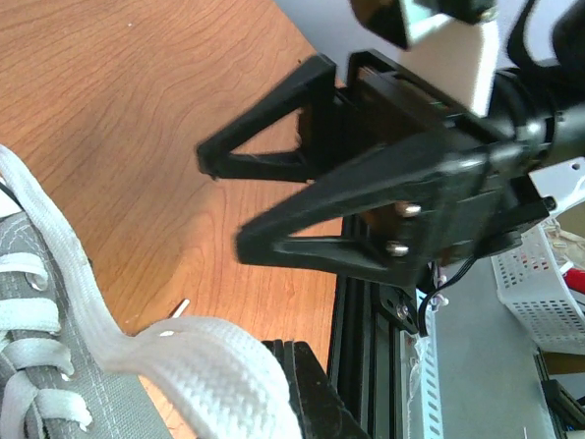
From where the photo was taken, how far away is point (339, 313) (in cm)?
33.0

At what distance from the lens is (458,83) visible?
0.498 feet

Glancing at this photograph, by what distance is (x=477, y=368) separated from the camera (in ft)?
1.617

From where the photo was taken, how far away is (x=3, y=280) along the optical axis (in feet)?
0.378

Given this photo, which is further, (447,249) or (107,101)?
(107,101)

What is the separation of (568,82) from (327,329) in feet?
0.719

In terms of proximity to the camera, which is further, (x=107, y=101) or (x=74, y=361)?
(x=107, y=101)

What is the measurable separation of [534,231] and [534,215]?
1.395 ft

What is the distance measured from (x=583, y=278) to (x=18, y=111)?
2.551 ft

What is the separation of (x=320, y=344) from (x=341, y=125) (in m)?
0.170

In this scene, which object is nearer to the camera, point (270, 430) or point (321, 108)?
point (270, 430)

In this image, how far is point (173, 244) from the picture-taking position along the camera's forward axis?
23.1 cm

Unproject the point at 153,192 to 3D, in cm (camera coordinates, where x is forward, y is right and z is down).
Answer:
(23.5, -8.6, -1.6)

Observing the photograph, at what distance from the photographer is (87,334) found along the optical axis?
0.407 ft

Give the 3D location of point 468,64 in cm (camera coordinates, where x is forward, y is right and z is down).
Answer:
(14.4, 6.5, -5.8)

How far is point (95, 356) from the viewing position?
0.379 ft

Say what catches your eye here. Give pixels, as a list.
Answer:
- flat white lace [202, 366]

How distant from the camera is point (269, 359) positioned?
0.244 feet
